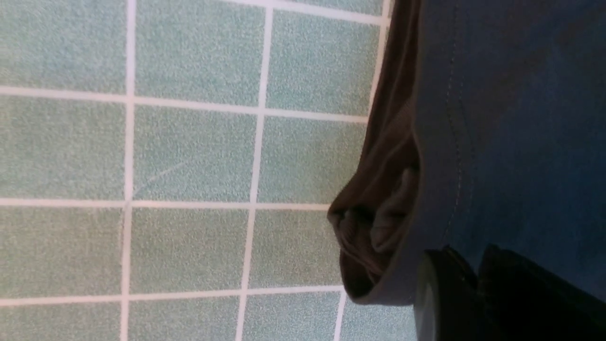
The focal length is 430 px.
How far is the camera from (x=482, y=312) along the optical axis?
0.09m

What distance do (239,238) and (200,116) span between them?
53 millimetres

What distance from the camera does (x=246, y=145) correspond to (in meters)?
0.17

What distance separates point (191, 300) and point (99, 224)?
49 mm

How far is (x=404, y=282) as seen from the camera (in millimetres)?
152

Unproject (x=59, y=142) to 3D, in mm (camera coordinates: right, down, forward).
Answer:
(-87, -12, 152)

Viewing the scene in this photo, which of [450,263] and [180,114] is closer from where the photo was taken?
[450,263]

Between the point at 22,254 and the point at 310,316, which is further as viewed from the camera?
the point at 310,316

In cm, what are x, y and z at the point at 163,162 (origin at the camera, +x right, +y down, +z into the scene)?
(-5.4, -0.5, 16.4)

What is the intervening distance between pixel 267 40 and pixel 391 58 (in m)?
0.05

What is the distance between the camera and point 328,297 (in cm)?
19.9

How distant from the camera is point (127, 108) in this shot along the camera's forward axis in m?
0.16

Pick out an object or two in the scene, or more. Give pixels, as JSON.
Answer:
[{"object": "shirt", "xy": [511, 119]}]

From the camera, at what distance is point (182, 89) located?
16.1 cm

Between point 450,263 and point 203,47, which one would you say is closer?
point 450,263

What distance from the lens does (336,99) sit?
0.588ft

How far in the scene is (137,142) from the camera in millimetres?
160

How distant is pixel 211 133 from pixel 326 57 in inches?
2.20
